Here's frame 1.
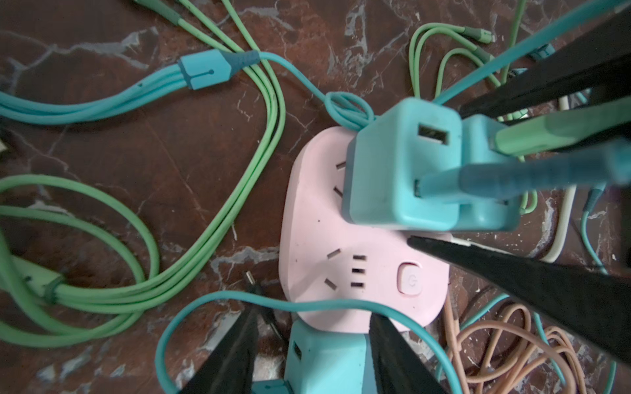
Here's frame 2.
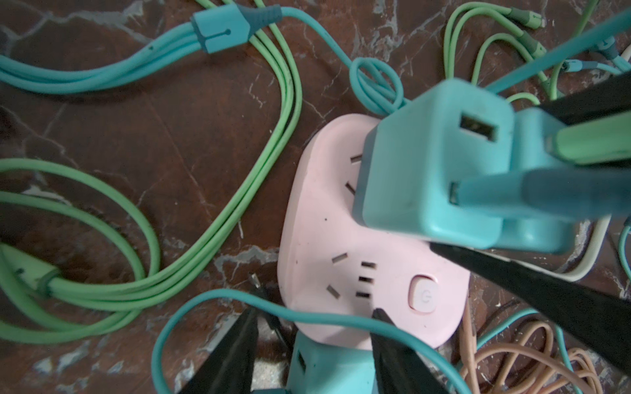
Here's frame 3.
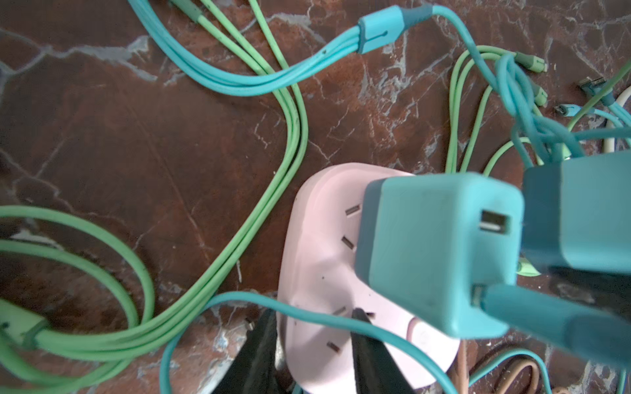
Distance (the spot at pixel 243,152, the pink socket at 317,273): 0.066 meters.
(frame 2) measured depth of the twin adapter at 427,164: 0.057 meters.
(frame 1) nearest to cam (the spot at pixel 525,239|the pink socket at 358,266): The pink socket at 358,266.
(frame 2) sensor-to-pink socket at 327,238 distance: 0.095 meters.
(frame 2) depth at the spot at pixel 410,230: 0.062 meters.
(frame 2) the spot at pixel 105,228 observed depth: 0.095 meters.
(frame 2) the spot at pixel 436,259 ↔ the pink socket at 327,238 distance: 0.059 meters.
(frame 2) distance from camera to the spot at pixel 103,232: 0.095 meters.
